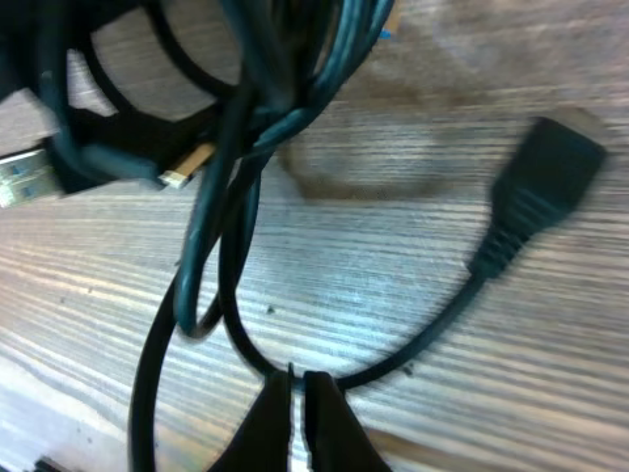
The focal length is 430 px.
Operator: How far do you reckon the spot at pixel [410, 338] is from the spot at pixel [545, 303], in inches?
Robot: About 1.9 in.
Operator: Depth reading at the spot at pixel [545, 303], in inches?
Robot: About 5.2 in.
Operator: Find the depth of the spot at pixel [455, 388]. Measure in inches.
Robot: About 6.2 in.
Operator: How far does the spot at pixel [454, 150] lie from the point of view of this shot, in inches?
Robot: About 5.0 in.
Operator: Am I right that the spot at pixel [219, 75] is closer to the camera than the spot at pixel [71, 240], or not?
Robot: Yes.
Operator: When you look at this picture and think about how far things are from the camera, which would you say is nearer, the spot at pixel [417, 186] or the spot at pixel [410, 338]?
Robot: The spot at pixel [417, 186].
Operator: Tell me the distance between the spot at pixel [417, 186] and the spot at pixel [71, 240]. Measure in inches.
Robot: About 7.9 in.
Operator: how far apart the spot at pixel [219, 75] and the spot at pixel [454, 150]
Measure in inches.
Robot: About 3.5 in.
